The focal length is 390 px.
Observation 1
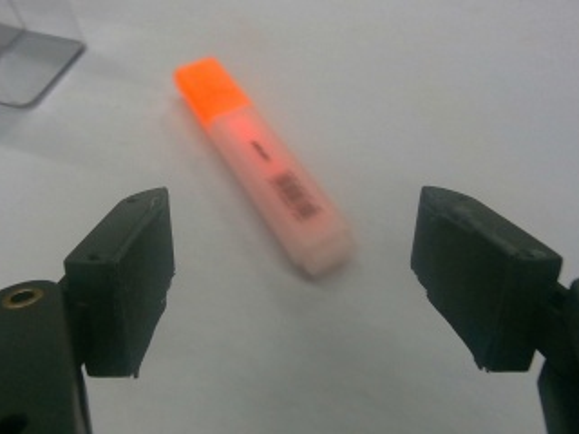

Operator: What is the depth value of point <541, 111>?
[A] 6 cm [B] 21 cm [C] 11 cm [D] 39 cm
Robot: B
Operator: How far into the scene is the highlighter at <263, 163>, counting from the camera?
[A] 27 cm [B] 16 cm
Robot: B
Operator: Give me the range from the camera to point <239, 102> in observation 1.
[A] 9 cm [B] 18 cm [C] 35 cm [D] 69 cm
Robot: B
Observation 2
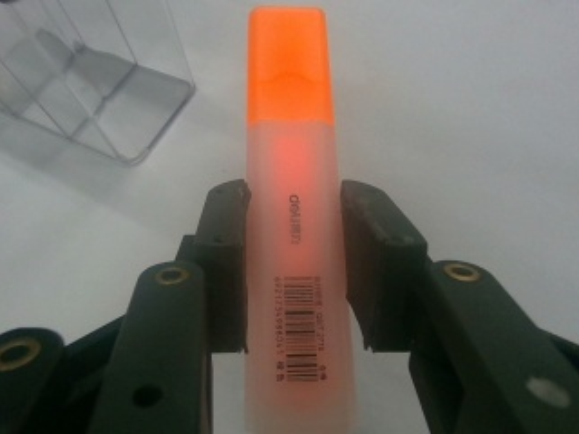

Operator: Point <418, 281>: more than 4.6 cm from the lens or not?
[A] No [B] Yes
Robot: B
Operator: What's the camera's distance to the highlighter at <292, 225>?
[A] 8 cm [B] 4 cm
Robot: A
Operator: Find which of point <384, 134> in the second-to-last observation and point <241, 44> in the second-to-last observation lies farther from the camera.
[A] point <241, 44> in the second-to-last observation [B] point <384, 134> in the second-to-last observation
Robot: A
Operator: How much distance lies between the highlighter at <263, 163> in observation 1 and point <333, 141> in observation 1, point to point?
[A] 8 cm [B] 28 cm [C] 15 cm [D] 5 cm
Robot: D
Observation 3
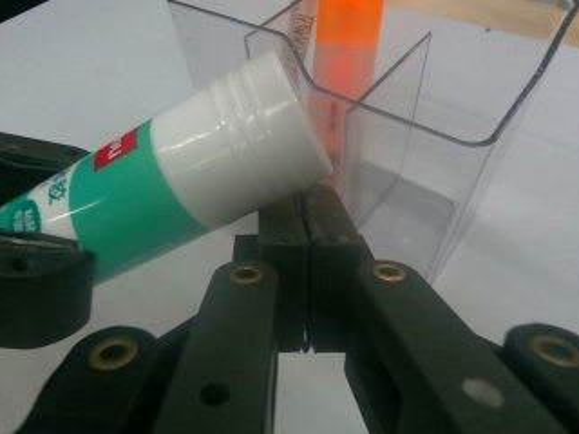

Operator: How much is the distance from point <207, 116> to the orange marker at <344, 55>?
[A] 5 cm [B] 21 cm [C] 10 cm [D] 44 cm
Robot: C
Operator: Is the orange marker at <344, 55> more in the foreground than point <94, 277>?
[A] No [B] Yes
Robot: A
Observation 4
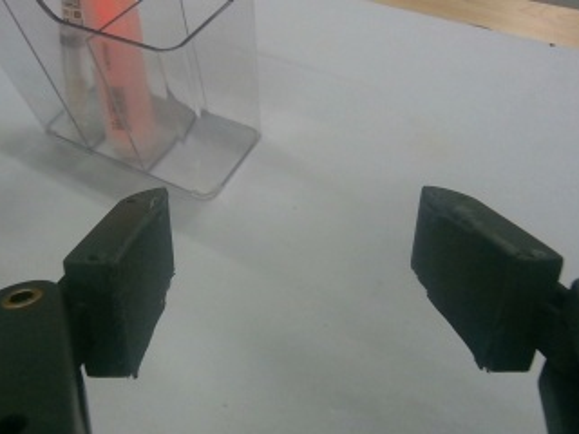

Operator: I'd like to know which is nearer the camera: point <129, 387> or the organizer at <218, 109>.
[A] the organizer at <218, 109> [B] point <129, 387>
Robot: B
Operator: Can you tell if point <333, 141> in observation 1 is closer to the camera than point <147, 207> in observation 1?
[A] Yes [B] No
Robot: B
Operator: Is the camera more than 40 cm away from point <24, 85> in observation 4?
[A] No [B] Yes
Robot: A
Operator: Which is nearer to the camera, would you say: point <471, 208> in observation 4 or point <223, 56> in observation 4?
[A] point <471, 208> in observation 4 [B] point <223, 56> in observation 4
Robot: A
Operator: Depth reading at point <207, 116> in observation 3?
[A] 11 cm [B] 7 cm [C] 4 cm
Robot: B
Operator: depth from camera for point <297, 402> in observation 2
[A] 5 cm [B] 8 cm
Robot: B
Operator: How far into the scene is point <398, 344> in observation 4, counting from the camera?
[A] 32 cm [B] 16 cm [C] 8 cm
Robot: B
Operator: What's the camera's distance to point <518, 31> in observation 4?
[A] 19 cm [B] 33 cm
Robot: B
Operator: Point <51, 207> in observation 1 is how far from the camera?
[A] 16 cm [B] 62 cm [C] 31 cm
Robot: A
